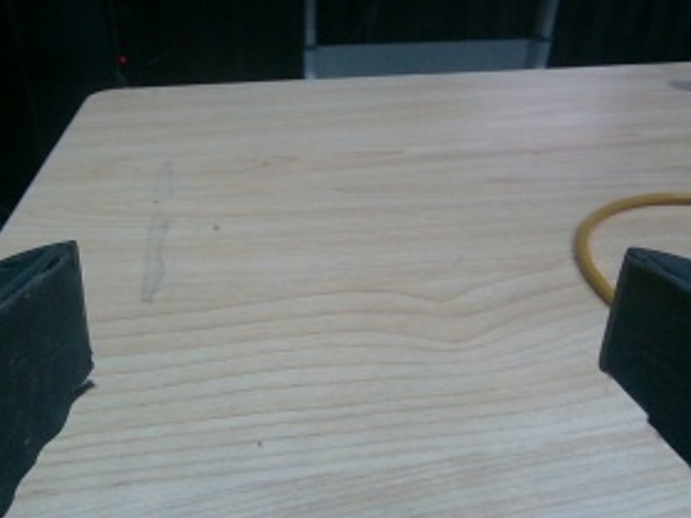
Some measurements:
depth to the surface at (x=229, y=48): 1548 mm
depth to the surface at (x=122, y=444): 159 mm
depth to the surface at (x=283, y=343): 200 mm
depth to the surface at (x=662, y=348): 85 mm
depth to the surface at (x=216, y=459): 156 mm
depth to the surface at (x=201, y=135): 389 mm
